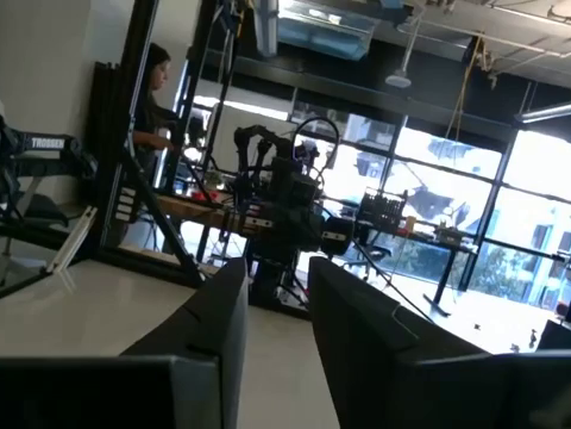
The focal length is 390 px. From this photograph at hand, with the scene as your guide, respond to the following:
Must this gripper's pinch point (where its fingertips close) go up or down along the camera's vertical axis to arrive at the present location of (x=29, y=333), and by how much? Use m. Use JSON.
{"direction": "down", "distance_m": 0.127}

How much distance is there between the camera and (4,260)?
63.2 centimetres

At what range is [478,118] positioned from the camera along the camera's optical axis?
4497 mm

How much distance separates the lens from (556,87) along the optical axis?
449.7 cm

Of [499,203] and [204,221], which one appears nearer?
[204,221]

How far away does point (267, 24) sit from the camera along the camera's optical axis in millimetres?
3618

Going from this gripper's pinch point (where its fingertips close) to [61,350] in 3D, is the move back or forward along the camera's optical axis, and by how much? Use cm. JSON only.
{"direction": "forward", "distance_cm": 31.7}

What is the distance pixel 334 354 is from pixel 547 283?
534.4 centimetres

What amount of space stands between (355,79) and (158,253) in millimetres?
4024

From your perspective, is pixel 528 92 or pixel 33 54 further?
pixel 528 92

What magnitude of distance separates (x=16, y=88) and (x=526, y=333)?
5.240 m

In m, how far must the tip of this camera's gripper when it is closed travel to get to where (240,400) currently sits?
0.391

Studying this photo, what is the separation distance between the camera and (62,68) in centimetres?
322.2

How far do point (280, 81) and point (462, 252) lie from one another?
2809mm

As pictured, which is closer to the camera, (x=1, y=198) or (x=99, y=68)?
(x=1, y=198)

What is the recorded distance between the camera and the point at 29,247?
72.1 cm

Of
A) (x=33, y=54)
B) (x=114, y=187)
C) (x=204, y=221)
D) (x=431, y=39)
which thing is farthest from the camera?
(x=431, y=39)

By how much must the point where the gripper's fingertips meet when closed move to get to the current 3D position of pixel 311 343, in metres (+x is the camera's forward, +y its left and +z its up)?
(0.550, -0.041, -0.200)

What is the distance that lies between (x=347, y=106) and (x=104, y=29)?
2.631 m

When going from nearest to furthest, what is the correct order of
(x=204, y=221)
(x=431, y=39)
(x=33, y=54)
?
(x=204, y=221), (x=33, y=54), (x=431, y=39)

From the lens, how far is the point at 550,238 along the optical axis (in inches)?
180.67

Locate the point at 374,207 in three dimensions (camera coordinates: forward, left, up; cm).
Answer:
(439.7, -97.1, 7.5)

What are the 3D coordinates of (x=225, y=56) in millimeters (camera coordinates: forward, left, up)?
(3510, 557, 1454)

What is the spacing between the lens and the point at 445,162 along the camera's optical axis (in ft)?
14.861

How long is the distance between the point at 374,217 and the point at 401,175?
1.955ft

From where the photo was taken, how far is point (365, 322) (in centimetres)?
7.0

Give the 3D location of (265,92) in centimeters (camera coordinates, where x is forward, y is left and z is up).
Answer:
(440.2, 23.1, 139.4)
